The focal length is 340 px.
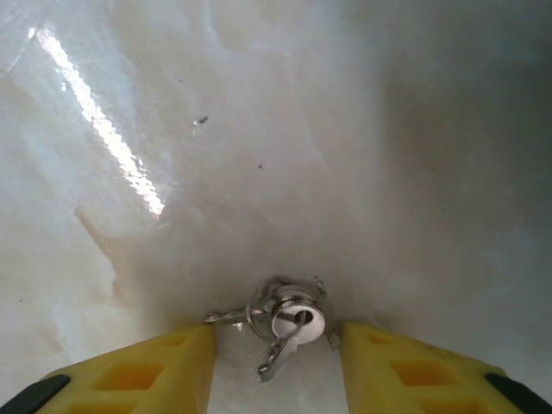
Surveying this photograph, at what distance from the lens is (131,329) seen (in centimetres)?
9.2

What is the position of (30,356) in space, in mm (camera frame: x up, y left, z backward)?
(-41, 69, -94)

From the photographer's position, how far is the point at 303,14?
69 millimetres

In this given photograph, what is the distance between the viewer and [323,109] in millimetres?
75

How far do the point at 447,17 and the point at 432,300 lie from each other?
6.7 centimetres

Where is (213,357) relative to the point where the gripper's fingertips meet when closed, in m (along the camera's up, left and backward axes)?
(-0.005, 0.018, 0.000)

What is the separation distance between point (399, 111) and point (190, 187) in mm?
51

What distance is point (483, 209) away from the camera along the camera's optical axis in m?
0.08

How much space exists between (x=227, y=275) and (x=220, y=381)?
0.03 metres

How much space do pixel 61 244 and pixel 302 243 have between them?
0.06m

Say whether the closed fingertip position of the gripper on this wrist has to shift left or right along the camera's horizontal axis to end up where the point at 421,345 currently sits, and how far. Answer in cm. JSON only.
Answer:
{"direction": "right", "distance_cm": 3.2}

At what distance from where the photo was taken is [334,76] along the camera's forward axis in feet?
0.24

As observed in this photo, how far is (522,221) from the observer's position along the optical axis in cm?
8.3

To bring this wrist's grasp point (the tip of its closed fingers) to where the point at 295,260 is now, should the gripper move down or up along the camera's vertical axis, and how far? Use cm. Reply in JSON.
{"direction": "up", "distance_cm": 2.3}

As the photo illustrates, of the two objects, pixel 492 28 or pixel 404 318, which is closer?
pixel 492 28

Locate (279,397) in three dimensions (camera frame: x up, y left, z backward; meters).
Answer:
(-0.055, -0.001, -0.099)

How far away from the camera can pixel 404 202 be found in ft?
0.27

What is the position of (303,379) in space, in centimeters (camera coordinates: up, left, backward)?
(-4.9, -0.8, -9.7)

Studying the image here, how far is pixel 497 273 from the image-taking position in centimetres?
8.8

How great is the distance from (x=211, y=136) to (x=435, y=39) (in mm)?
52

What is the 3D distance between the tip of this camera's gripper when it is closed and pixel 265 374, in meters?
0.01

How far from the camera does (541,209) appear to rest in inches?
3.24

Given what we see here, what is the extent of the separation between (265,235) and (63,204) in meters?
0.05
